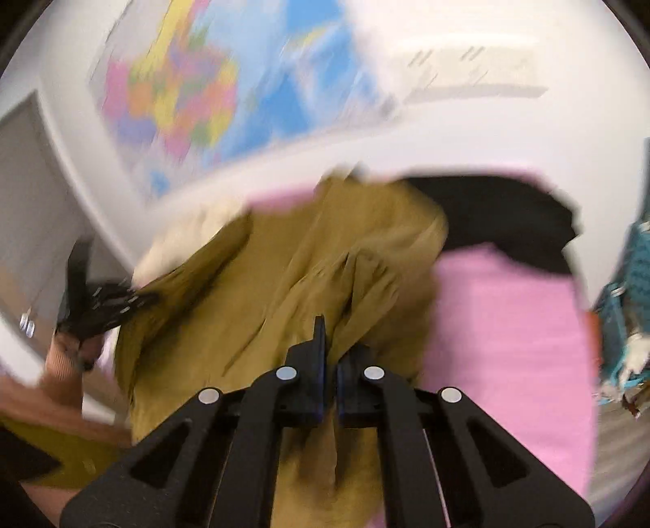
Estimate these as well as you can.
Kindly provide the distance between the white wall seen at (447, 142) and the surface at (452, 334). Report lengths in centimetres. 31.3
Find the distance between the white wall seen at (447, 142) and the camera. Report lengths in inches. 13.8
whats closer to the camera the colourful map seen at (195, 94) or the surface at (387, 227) surface at (387, 227)
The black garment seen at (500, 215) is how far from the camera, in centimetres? 27.8
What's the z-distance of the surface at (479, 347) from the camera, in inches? 7.9
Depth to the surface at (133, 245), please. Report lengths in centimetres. 110.7
